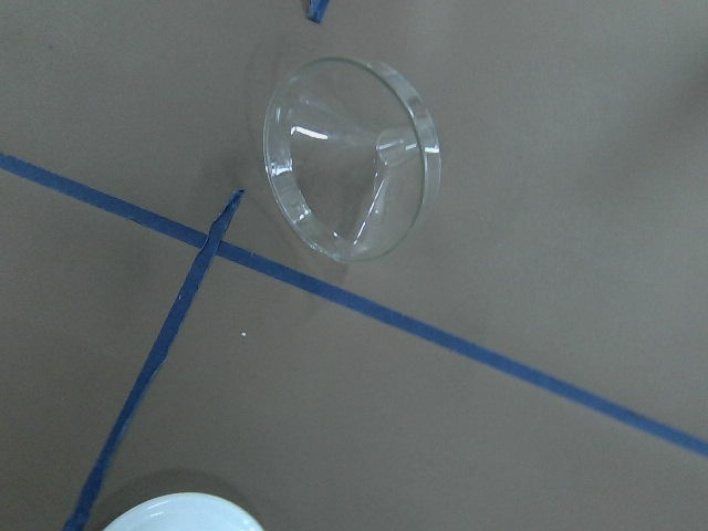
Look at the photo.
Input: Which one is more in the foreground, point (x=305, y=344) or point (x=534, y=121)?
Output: point (x=305, y=344)
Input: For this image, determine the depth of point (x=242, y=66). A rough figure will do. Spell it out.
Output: thirty-five centimetres
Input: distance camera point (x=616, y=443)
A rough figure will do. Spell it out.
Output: thirty-four centimetres
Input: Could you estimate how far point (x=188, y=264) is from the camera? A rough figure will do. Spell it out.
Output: thirty-one centimetres
